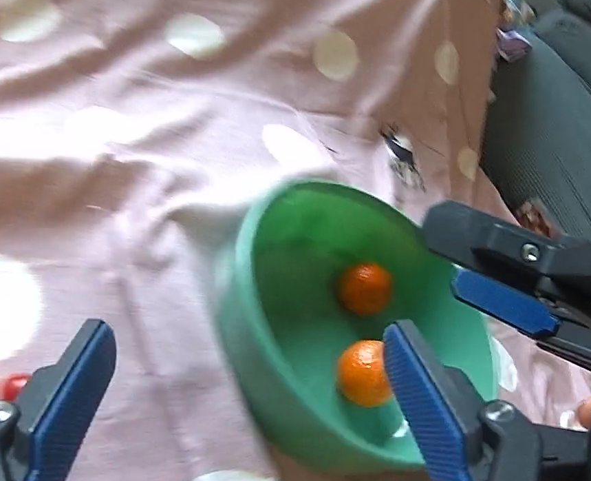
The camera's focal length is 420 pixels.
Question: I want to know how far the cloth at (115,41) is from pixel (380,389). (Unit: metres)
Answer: Around 0.394 m, point to point.

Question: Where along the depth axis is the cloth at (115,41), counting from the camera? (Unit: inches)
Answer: That's 14.4 in.

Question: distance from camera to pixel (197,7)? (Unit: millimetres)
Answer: Approximately 445 mm.

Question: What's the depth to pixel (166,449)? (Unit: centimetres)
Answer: The camera is 19.2 cm from pixel (166,449).

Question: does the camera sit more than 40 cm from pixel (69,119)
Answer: No.

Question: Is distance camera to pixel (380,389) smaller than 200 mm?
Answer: No.

